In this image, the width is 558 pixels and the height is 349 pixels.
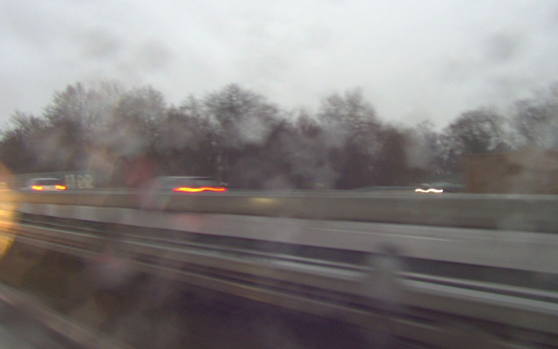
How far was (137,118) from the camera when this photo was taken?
181 ft

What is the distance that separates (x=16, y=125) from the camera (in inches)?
2788

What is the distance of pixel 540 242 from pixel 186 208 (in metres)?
16.6

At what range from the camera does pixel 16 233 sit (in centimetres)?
771

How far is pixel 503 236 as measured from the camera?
2301 mm

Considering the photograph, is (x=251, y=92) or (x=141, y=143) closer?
(x=141, y=143)

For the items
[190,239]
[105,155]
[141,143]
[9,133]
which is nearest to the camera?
[190,239]

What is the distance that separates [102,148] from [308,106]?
23.5m

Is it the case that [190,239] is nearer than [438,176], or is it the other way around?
[438,176]

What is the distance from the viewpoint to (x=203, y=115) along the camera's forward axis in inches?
2007

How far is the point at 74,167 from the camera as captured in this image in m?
56.0

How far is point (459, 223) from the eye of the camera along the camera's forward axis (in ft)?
8.25

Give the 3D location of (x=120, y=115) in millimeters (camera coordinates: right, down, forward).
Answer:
(-19077, -6935, 55460)

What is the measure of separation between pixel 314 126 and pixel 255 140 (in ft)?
25.1

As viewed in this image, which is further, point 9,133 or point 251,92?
point 9,133

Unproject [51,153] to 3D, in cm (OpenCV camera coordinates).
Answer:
(-2812, -252, 5725)

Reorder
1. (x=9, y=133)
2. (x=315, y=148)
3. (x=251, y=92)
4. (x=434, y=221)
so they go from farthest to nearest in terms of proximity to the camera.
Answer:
1. (x=9, y=133)
2. (x=251, y=92)
3. (x=315, y=148)
4. (x=434, y=221)

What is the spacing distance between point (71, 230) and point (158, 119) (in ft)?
164

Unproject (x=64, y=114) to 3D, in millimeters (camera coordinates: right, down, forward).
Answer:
(-27235, -7449, 58829)

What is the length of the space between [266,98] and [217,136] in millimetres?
7712

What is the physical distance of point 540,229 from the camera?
218 cm

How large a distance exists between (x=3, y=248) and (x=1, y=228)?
1.73 metres

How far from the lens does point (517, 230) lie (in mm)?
2284
